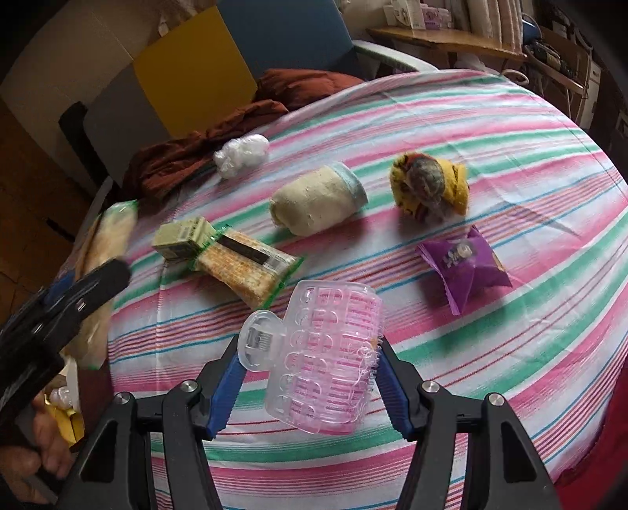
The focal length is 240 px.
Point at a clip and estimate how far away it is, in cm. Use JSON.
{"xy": [329, 353], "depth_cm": 9.2}
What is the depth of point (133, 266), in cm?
27.9
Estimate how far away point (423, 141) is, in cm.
22.5
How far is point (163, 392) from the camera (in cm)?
17.7
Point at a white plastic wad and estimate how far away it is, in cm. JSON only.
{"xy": [241, 151], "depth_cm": 26.6}
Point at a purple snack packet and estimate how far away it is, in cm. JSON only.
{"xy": [463, 266], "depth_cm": 12.7}
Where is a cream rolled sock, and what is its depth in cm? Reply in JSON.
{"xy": [318, 200], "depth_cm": 17.9}
